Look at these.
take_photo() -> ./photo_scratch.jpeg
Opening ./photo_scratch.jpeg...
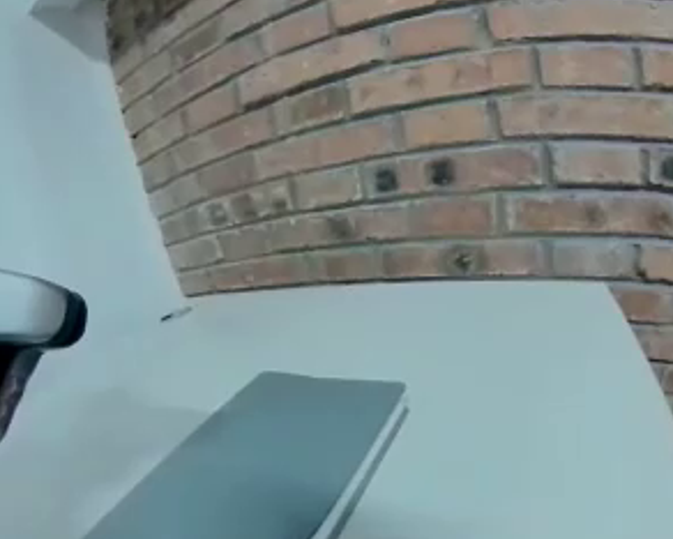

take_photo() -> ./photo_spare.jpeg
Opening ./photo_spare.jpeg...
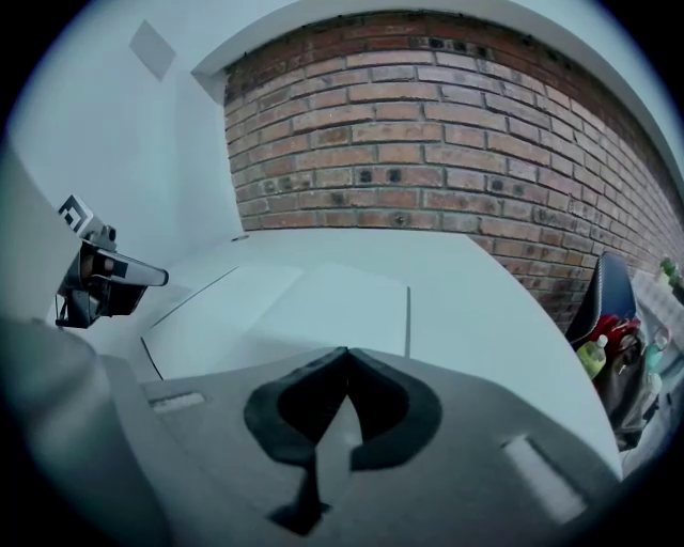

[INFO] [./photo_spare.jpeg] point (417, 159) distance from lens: 13.9 inches
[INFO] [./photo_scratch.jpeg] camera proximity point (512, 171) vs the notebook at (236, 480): the notebook at (236, 480)
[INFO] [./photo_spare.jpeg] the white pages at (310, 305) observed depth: 7.2 inches
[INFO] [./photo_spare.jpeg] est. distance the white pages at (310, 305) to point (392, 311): 3.6 inches
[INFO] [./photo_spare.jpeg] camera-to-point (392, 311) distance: 6.5 inches
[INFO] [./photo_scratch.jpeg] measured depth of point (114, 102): 27.0 inches
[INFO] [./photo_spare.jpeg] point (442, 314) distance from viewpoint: 6.2 inches
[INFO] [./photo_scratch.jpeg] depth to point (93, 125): 25.6 inches
